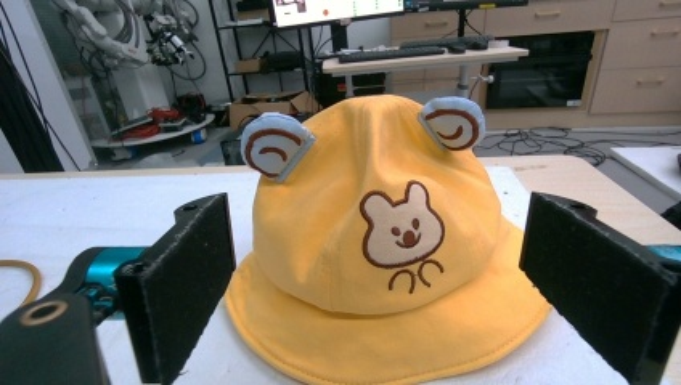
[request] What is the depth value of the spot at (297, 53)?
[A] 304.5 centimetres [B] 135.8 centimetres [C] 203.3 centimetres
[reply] A
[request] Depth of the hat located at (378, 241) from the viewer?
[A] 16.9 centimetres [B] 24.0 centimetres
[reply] A
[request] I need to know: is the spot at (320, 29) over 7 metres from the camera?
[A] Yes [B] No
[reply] B
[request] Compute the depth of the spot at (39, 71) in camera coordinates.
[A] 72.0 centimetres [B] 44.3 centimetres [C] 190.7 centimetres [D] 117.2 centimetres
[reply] C
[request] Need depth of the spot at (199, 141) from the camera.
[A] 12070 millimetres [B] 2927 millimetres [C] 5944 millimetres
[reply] B
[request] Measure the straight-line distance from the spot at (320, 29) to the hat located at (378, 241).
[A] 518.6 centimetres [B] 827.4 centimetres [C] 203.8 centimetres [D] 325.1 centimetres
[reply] D
